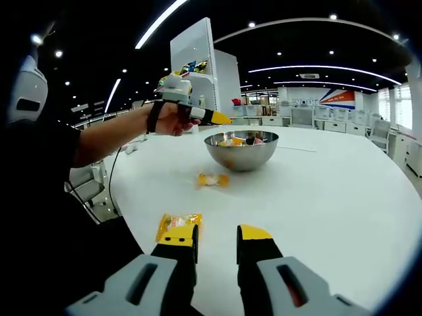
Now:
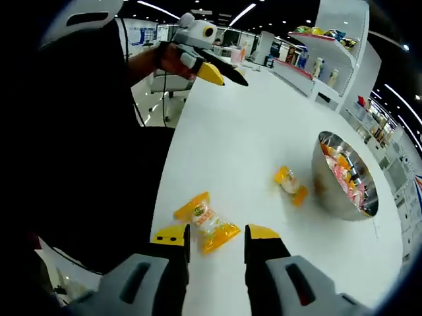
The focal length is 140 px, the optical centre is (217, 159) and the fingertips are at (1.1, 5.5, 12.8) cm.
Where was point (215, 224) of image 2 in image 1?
[183, 220]
